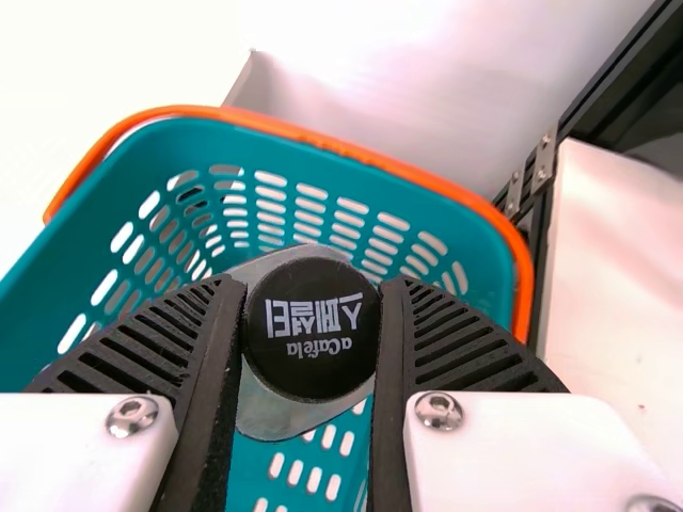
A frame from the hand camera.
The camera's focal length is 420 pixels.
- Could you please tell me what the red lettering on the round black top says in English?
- The lettering is white rather than red, and the English part reads "a Caféla".
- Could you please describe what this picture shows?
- A gripper with black ribbed fingers holds a clear item with a round black top printed with white lettering, above a teal basket with an orange rim.
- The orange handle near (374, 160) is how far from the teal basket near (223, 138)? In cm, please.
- 10.9 cm
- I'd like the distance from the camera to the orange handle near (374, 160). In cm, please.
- 29.3 cm
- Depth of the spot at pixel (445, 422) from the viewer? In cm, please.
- 6.5 cm
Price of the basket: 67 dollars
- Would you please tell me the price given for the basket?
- The price given for the basket is 67 dollars.
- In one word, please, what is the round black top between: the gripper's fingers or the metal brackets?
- Fingers
